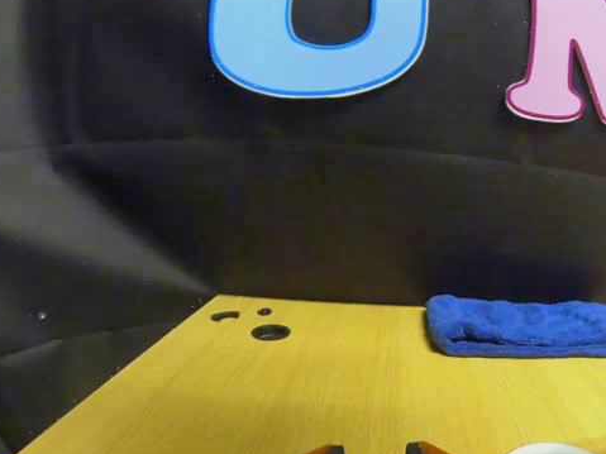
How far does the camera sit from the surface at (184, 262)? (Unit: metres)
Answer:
approx. 0.695 m
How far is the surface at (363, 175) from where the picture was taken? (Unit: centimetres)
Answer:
approx. 57.2 cm
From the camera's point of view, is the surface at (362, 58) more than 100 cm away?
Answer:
no
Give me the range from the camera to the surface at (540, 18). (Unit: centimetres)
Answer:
approx. 42.8 cm
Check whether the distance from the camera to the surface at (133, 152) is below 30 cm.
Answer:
no
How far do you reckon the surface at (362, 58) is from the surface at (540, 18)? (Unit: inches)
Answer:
approx. 10.4 in
